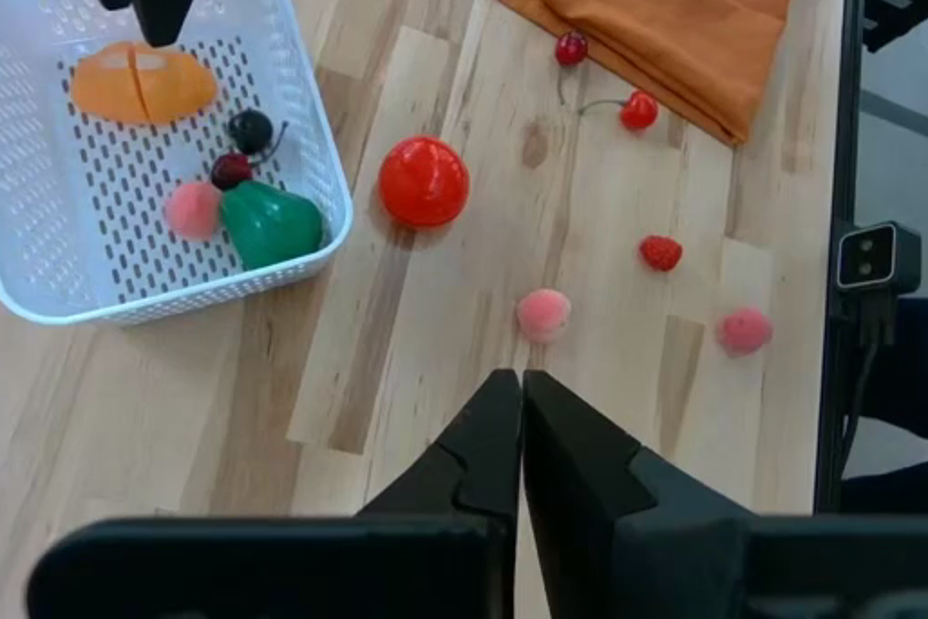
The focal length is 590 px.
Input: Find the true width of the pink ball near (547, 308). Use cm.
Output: 3.1 centimeters.
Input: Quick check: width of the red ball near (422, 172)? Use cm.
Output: 5.2 centimeters.
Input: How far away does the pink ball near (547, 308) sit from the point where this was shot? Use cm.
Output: 36.1 centimeters.
